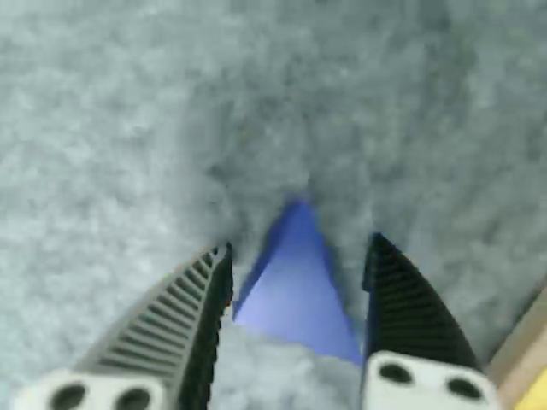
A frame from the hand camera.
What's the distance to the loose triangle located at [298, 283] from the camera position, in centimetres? Around 10.9 cm.
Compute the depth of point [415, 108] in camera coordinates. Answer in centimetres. Around 9.3 cm.
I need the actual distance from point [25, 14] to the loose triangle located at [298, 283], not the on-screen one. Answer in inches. Around 3.6 in.
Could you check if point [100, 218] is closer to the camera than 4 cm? No.
